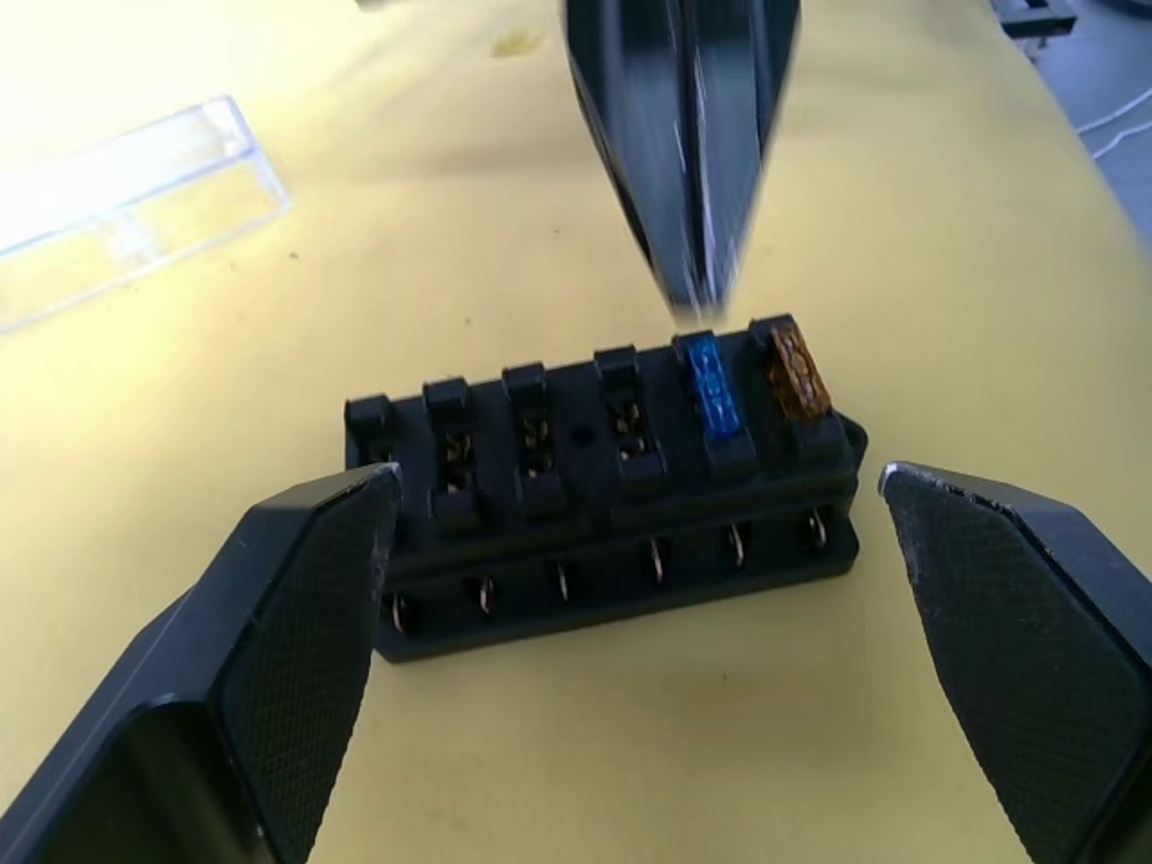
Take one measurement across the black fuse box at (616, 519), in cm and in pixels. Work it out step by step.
Actual size ≈ 4.7 cm
Endpoints: (587, 363), (635, 614)
Apparent size = √((635 - 587)² + (614 - 363)²) = 256 px
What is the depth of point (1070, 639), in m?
0.064
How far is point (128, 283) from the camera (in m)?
0.213
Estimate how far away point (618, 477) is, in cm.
12.1
